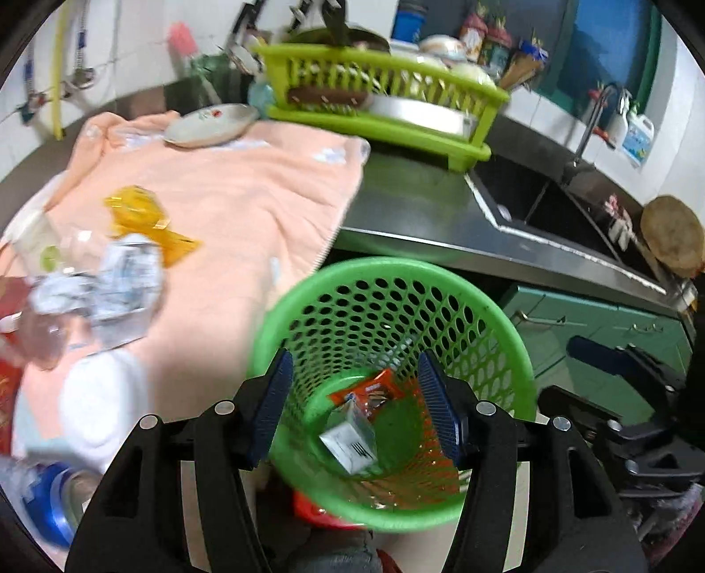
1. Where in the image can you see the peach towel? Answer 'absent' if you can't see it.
(247, 212)
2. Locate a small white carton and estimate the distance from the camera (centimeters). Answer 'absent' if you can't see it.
(349, 442), 29.6 cm
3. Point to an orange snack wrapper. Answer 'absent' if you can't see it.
(375, 391)
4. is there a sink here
Yes
